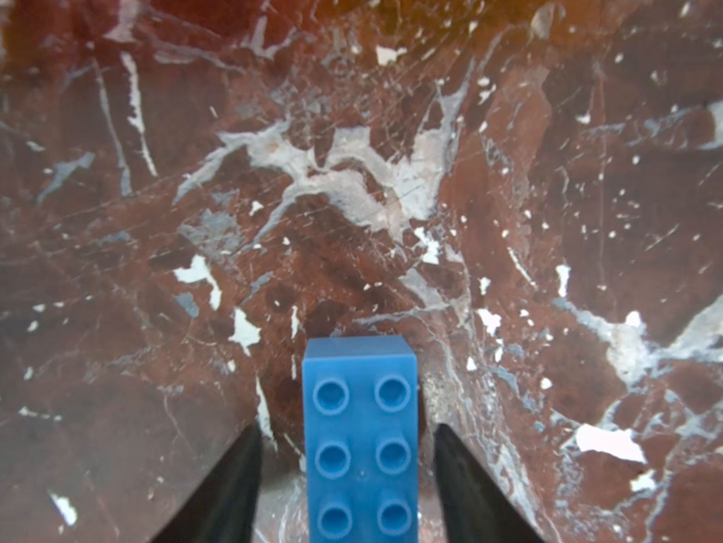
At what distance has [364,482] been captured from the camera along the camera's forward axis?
0.085 m

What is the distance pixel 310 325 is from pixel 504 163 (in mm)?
81

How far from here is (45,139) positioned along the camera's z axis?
8.9 cm

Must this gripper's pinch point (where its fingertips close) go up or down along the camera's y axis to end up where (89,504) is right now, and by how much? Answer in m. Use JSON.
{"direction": "down", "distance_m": 0.023}

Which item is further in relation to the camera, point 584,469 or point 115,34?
point 584,469

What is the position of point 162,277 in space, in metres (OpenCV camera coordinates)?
(-0.065, 0.002, 0.095)

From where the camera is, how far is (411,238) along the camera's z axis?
10.1 cm

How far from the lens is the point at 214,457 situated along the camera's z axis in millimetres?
101

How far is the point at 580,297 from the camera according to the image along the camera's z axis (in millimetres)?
108

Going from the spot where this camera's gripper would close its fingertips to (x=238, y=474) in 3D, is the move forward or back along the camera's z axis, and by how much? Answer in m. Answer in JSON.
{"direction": "back", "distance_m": 0.019}

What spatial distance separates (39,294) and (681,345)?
0.217m

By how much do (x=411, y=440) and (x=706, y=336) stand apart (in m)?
0.113

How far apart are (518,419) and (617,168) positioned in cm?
8.6

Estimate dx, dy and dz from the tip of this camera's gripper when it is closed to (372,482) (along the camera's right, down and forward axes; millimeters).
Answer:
(8, 4, -9)

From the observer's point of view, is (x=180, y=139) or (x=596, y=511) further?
(x=596, y=511)

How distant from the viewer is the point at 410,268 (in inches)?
4.02

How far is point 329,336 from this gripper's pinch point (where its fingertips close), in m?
0.032

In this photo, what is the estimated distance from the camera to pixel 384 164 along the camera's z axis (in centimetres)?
9.9

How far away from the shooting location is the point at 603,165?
0.105m

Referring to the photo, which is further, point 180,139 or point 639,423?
point 639,423

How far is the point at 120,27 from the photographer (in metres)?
0.089

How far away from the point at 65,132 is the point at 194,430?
9.7cm

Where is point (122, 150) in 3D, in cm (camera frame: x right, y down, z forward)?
(-7.5, -3.6, 9.1)

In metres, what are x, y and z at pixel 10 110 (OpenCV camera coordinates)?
(-0.108, -0.046, 0.088)

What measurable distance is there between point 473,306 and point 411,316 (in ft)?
0.069
